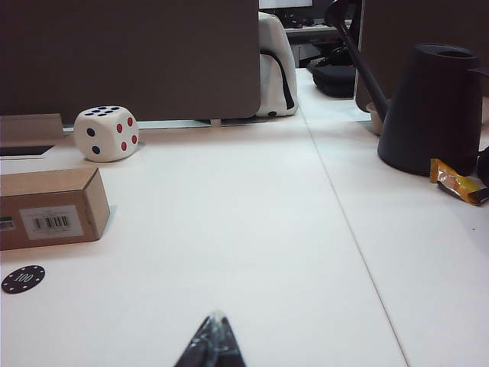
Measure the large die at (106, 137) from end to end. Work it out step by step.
Real size ≈ 10.0 cm
Opposite edges: (106, 106), (106, 161)
Size in the image = 161 − 106 = 55 px
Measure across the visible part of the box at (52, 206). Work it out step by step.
Real size ≈ 8.7 cm
Opposite edges: (50, 171), (56, 244)
Size in the image = √((56 − 50)² + (244 − 171)²) = 73 px
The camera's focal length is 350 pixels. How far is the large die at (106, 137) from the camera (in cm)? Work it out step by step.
Distance = focal length × real size ÷ size in the image = 350 × 10.0 ÷ 55 = 63.6 cm
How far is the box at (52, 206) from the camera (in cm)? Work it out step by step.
Distance = focal length × real size ÷ size in the image = 350 × 8.7 ÷ 73 = 41.7 cm
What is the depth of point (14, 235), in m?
0.390
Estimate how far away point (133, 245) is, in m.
0.396
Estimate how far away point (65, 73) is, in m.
0.720
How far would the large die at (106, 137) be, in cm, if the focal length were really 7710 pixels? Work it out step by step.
Distance = focal length × real size ÷ size in the image = 7710 × 10.0 ÷ 55 = 1401.8 cm
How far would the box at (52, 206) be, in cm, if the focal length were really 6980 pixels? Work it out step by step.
Distance = focal length × real size ÷ size in the image = 6980 × 8.7 ÷ 73 = 831.9 cm
